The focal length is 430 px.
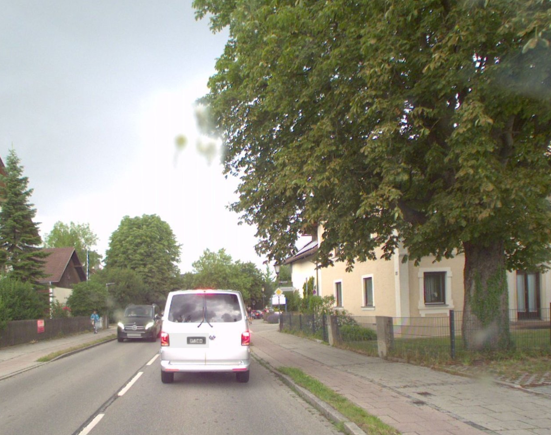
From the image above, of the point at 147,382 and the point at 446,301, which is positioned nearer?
the point at 147,382

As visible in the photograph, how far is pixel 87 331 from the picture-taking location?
86.6ft

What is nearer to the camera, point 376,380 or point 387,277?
point 376,380

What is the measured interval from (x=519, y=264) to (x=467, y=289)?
1242 mm

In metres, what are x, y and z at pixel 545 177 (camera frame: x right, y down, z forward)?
(4.76, -0.58, 9.30)

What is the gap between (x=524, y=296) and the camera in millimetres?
20111

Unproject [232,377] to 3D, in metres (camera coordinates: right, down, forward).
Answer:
(-0.86, 3.10, 8.12)

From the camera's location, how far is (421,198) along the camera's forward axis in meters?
13.9

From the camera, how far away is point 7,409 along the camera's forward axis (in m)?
5.69

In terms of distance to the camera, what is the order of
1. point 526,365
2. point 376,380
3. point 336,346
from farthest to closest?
point 336,346 → point 526,365 → point 376,380

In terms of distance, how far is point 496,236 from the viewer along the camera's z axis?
9.66 metres

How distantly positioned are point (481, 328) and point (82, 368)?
975cm

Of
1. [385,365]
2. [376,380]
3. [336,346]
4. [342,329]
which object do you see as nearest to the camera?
[376,380]

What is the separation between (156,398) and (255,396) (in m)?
1.78

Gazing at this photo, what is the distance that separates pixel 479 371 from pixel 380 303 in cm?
1173

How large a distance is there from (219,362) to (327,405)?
2566mm

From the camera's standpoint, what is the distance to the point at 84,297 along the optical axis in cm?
2805

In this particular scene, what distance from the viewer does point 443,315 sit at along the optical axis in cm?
1891

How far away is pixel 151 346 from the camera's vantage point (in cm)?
1702

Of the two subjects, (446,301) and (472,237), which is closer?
(472,237)

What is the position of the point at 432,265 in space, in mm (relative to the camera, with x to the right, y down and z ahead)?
(6184, 2080, 19195)

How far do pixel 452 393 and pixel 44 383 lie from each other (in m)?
7.72

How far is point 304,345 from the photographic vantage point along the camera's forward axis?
16670mm
